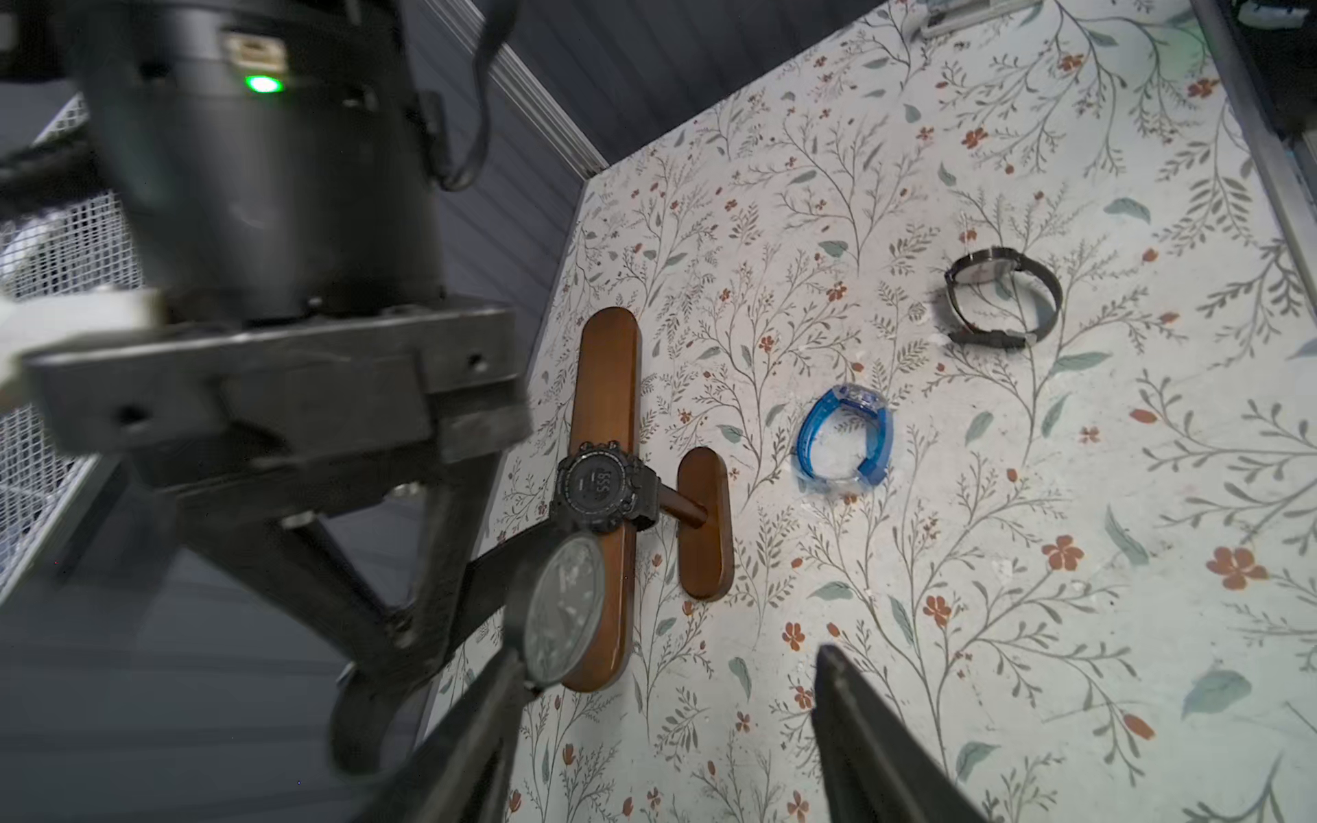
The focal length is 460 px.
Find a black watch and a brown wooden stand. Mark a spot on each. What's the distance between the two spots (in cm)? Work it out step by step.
Black watch: pixel (981, 267), depth ≈ 33.4 cm
Brown wooden stand: pixel (606, 409), depth ≈ 31.8 cm
Difference in the image plane ≈ 28.7 cm
Depth difference = 33.4 - 31.8 = 1.6 cm
Distance = sqrt(difference in the image plane^2 + depth difference^2) = sqrt(28.7^2 + 1.6^2) = 28.7 cm
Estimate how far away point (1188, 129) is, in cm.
30.3
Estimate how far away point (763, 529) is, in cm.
37.7
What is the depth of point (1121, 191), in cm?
31.3
